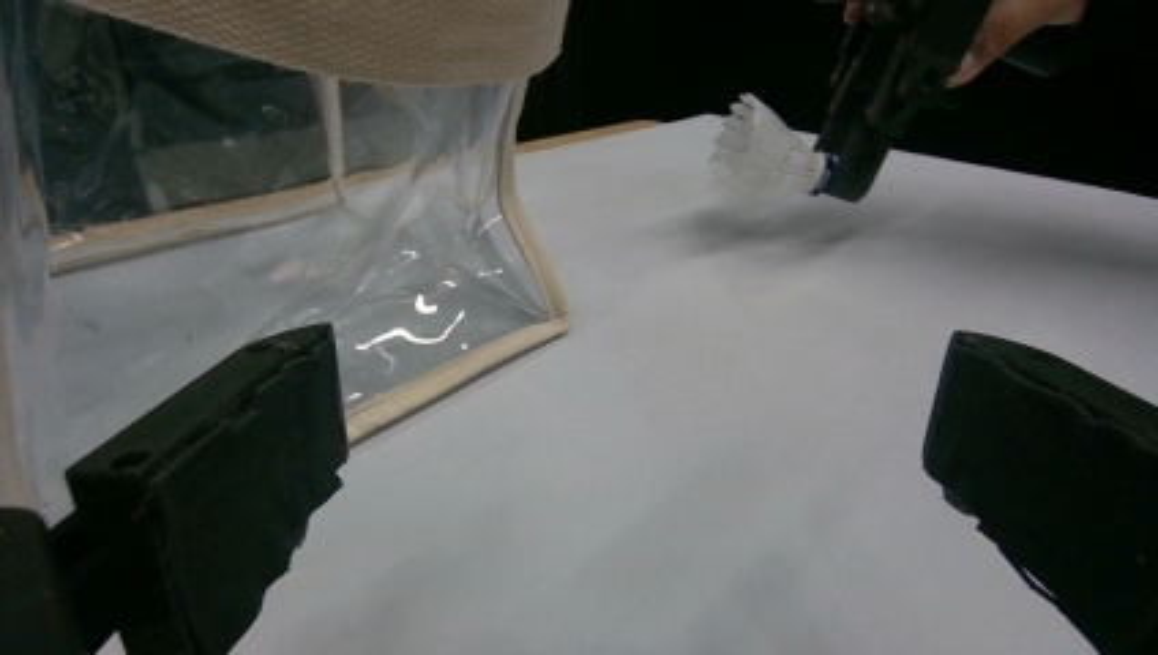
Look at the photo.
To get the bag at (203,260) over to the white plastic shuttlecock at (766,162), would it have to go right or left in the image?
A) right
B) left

A) right

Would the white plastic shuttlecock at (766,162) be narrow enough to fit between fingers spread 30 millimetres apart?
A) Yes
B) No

B) No

